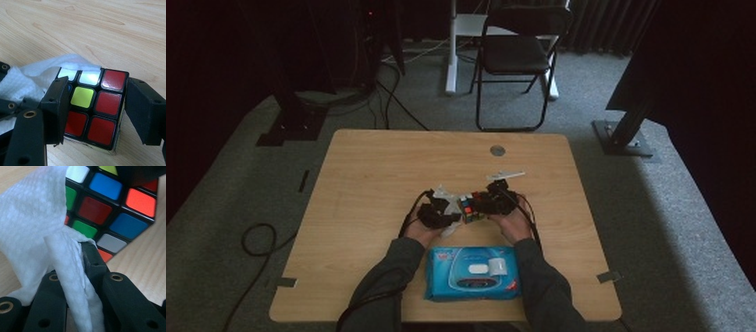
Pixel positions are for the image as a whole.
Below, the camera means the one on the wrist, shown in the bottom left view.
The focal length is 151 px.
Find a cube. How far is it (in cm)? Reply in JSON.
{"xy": [109, 210], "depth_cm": 7.6}
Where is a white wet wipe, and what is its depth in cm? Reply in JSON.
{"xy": [30, 225], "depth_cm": 8.1}
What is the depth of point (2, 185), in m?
0.136
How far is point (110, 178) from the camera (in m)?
0.077
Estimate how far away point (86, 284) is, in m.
0.078
